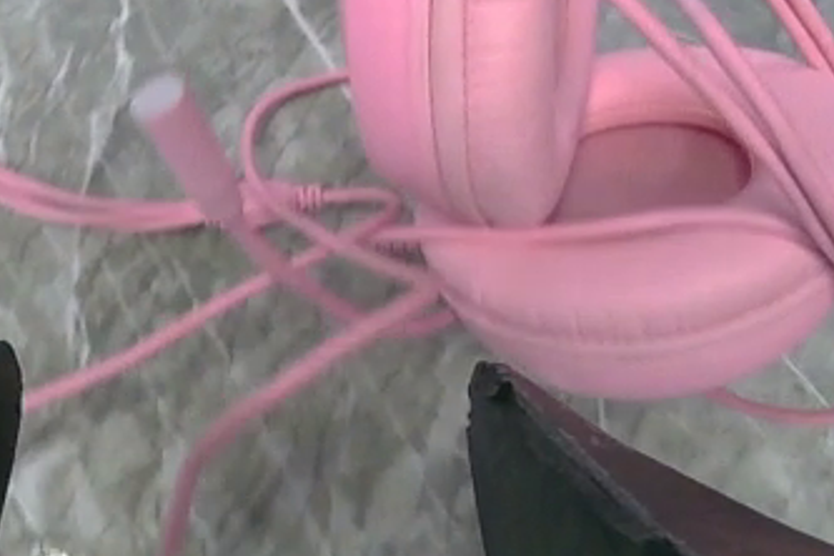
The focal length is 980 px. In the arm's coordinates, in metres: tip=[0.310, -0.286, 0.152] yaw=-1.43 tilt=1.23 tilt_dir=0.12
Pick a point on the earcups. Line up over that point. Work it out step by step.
Earcups: at (564, 86)
Spot straight below the gripper: (234, 494)
Offset right in the image ≈ 0.062 m
Offset up in the image ≈ 0.066 m
Image right, in the arm's axes = (cos(yaw), sin(yaw)) = (cos(-1.43), sin(-1.43)) = (0.140, -0.990)
Image up, in the arm's axes = (-sin(yaw), cos(yaw)) = (0.990, 0.140)
Move = offset right × image right + offset up × image up = 0.062 × (0.140, -0.990) + 0.066 × (0.990, 0.140) = (0.074, -0.052) m
Goal = tip + move = (0.310, -0.286) + (0.074, -0.052) = (0.384, -0.338) m
Distance to move = √(0.074² + (-0.052)²) = 0.090 m
Lined up already (within 0.02 m)? 0.090 ≥ 0.02, so no
